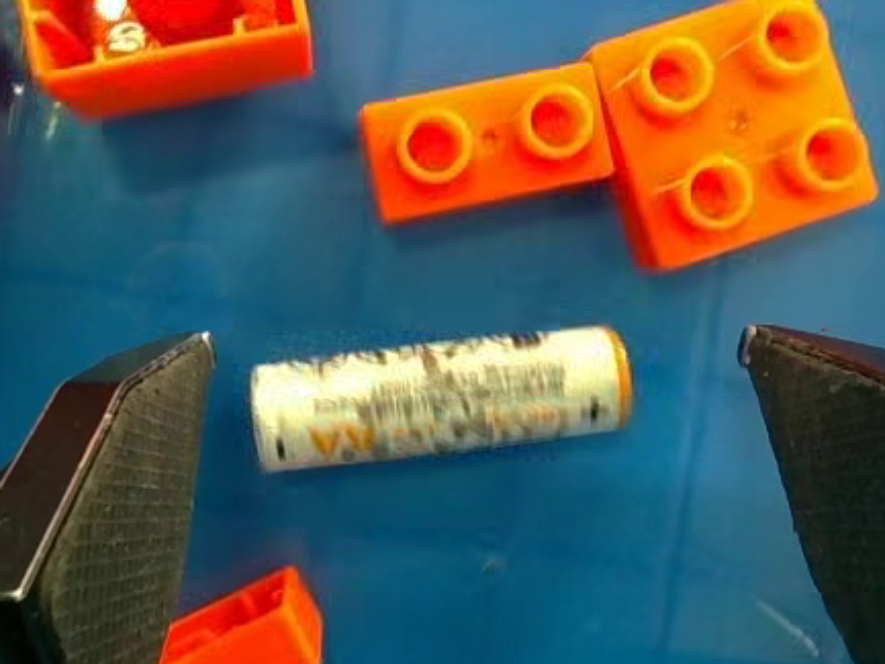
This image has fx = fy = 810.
**Tap the white battery seen at [434, 399] on its side farthest from the orange studded toy brick seen at [734, 129]. Does it scoot left or right as the camera sees it?**
right

**Suppose each object is pasted where the other one was. Is the orange studded toy brick seen at [734, 129] now to the left or right of the white battery seen at [434, 399]?**
left

**If the picture were mirrored top-to-bottom, would the orange studded toy brick seen at [734, 129] then sit nearer the top edge than the white battery seen at [434, 399]?**
no

